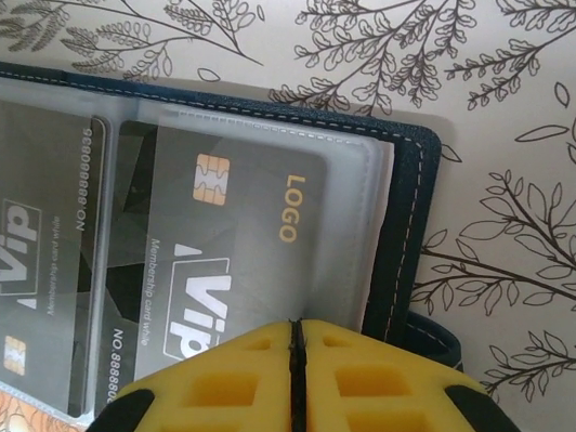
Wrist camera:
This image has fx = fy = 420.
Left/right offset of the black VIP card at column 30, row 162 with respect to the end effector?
72 millimeters to the left.

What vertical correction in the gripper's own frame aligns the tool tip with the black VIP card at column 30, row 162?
28 millimeters up.

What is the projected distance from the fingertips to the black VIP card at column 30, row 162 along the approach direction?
About 36 millimeters.

